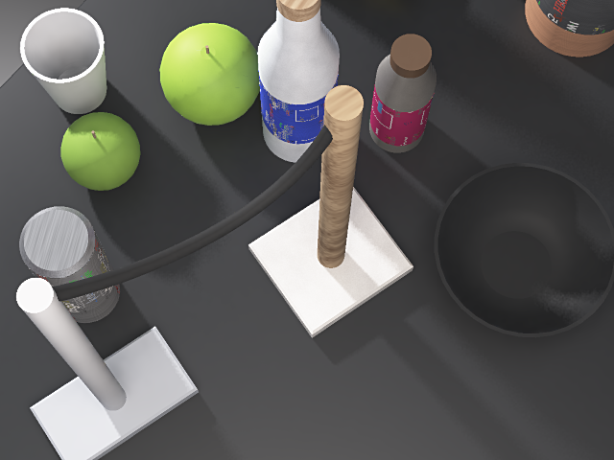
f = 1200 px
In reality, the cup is 6.3 cm wide.
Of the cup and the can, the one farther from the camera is the cup.
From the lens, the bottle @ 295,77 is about 86.1 cm away.
